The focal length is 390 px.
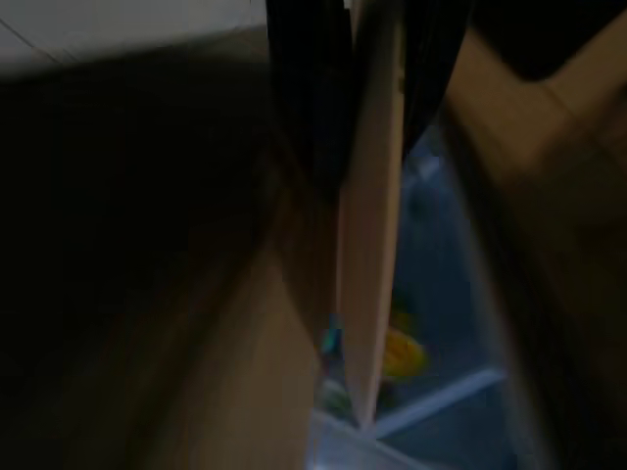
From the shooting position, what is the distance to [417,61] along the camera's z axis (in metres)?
0.06

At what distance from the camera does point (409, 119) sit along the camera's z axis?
0.228 ft
